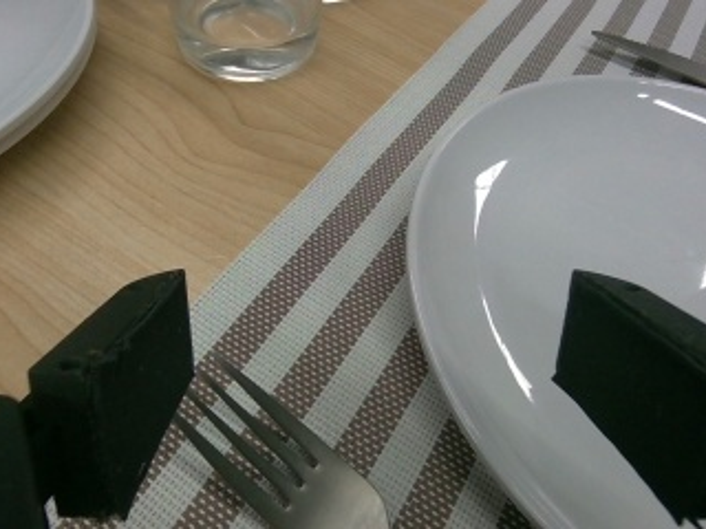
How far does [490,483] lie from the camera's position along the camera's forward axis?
0.129 m

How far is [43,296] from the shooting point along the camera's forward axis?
0.143 meters

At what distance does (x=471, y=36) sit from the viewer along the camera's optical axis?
24.2 centimetres

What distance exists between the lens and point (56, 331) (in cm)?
13.8

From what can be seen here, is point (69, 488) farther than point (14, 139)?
No

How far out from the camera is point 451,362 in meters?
0.127

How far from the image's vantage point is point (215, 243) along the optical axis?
0.525ft

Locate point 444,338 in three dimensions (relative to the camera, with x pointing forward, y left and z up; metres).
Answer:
(0.132, -0.025, -0.020)

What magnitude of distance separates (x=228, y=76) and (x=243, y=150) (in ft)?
0.140

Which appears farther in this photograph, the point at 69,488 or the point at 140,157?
the point at 140,157

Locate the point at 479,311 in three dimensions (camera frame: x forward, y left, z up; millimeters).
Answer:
(150, -39, -15)

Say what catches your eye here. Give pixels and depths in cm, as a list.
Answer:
- silver metal fork (303,472): 12.4 cm

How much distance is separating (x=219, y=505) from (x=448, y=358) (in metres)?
0.069

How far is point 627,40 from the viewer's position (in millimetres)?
240

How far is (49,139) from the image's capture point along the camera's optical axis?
0.177 m

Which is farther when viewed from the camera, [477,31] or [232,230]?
[477,31]

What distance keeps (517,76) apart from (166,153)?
0.163 metres

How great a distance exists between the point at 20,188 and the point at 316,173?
0.105 m
